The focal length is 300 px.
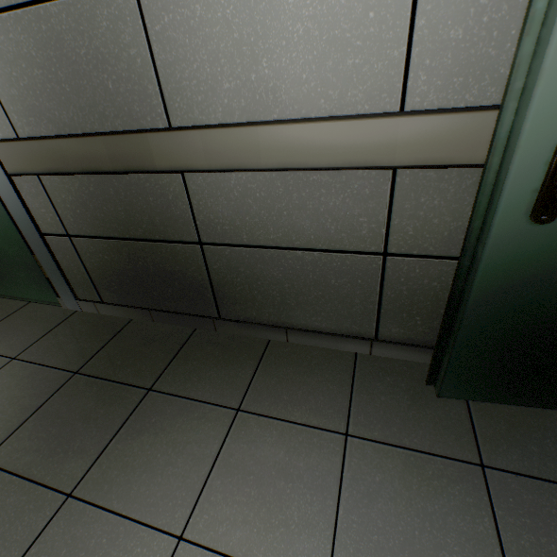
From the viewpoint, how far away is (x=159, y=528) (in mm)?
1042

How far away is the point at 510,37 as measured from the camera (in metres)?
0.87

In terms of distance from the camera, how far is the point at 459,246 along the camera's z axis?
121 cm

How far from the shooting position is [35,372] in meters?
1.73

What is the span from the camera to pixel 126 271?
6.13ft

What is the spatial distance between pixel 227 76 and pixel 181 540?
1.64 metres

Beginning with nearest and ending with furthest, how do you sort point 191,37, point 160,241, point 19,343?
point 191,37 → point 160,241 → point 19,343

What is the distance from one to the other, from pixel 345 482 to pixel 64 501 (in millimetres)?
1070

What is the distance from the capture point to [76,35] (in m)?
1.21

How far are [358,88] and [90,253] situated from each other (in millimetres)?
1738

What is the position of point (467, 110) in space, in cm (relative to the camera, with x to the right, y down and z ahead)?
(58, -52, 94)

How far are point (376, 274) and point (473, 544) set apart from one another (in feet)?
3.22

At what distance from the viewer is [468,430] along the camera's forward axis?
1.24 meters

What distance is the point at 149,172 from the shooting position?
54.6 inches

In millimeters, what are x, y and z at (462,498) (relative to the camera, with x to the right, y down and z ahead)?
(641, 770, 1038)

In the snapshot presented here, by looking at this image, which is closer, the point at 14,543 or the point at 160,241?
the point at 14,543

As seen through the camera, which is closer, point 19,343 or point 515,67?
point 515,67

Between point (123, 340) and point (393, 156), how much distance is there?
71.3 inches

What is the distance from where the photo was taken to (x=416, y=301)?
140 cm

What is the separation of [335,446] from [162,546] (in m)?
0.70

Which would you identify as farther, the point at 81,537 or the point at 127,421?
the point at 127,421

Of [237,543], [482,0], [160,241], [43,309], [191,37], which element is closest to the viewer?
[482,0]

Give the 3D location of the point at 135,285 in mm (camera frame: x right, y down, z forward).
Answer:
(-907, 47, 1918)
